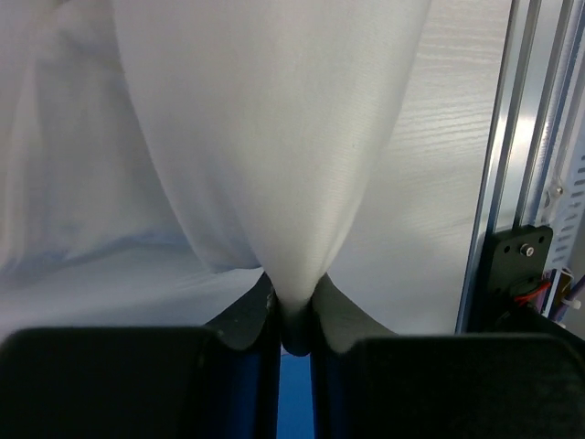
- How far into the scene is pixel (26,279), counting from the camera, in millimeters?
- I'd say 172 millimeters.
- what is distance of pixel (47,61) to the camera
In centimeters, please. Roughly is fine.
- Its depth is about 15 centimeters.
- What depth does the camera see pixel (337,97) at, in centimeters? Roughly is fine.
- Roughly 13 centimeters from the viewpoint.
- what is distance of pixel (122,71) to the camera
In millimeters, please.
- Depth: 156 millimeters.
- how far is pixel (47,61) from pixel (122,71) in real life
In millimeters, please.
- About 28 millimeters, straight-line.
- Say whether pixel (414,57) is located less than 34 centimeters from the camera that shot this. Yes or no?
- Yes
